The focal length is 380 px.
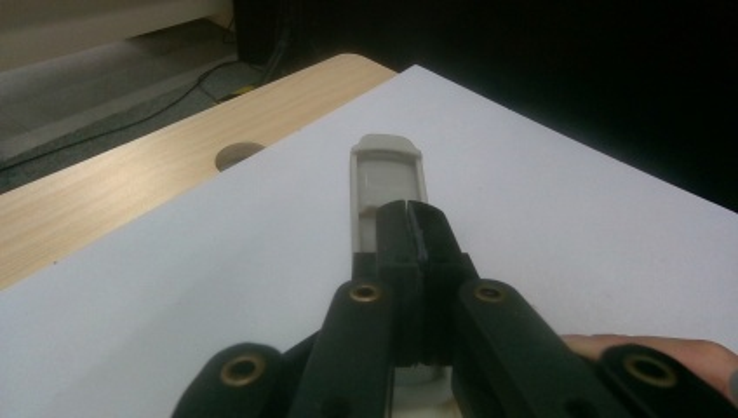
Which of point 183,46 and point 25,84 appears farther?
point 183,46

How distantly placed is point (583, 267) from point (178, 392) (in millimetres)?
275

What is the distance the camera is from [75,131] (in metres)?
1.30

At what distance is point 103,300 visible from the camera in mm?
212

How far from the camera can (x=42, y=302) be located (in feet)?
0.68

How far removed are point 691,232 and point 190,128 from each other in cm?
45.9

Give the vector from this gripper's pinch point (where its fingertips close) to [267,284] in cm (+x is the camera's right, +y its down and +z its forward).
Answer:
(-7.3, 3.9, 12.1)

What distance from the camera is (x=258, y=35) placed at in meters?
1.55

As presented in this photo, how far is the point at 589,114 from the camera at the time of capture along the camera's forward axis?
0.57m

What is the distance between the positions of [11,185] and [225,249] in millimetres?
1300

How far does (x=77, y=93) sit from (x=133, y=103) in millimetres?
209

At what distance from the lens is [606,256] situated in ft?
0.95

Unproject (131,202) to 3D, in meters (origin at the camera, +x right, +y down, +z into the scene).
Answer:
(-0.182, -0.005, 0.287)

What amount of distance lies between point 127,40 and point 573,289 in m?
2.10

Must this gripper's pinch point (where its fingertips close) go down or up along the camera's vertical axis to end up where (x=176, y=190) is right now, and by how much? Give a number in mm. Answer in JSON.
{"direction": "up", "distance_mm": 22}

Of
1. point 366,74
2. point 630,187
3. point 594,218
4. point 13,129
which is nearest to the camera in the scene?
point 594,218

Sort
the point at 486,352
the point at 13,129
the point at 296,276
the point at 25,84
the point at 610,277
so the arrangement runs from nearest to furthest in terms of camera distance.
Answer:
the point at 486,352
the point at 296,276
the point at 610,277
the point at 13,129
the point at 25,84

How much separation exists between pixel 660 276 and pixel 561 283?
0.283ft

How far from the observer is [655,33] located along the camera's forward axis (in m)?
0.48

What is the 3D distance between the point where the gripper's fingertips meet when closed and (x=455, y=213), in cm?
19.5

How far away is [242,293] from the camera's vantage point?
22.8 centimetres

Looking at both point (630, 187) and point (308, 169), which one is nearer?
point (308, 169)

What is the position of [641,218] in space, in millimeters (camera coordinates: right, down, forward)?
(237, 8, 327)

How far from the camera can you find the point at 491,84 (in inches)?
25.06

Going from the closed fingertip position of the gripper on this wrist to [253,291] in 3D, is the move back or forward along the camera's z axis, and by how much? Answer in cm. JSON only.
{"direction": "forward", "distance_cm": 11.6}

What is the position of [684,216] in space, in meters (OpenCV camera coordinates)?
(0.284, 0.007, 0.337)

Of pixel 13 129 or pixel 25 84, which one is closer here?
pixel 13 129
